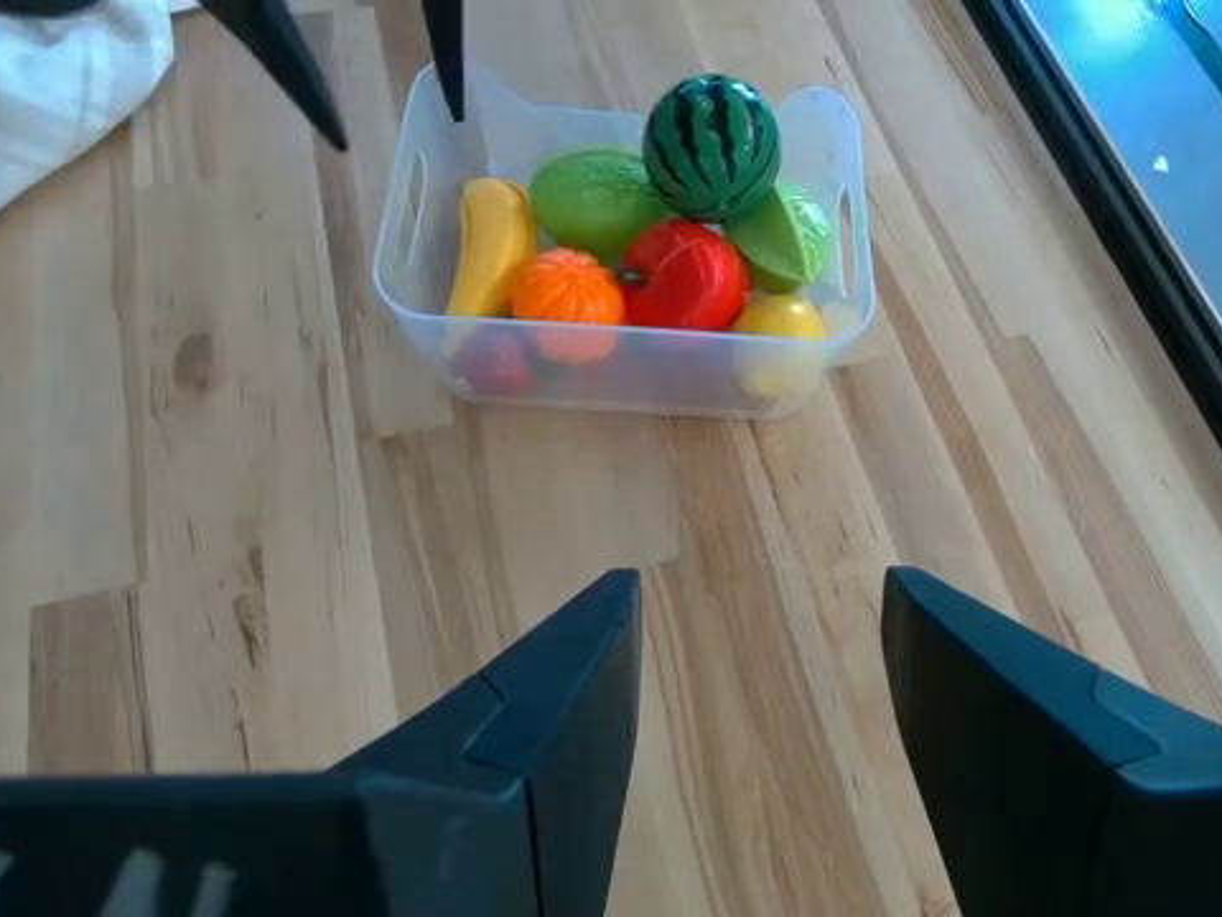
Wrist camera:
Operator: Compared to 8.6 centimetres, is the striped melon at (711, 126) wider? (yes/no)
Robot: no
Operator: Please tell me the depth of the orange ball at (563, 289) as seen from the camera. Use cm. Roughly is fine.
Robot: about 37 centimetres
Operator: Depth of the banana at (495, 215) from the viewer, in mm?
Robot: about 384 millimetres
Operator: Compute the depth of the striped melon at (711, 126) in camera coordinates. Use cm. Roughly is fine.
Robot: about 35 centimetres
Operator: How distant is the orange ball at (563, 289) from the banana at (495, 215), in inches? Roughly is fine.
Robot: about 2 inches
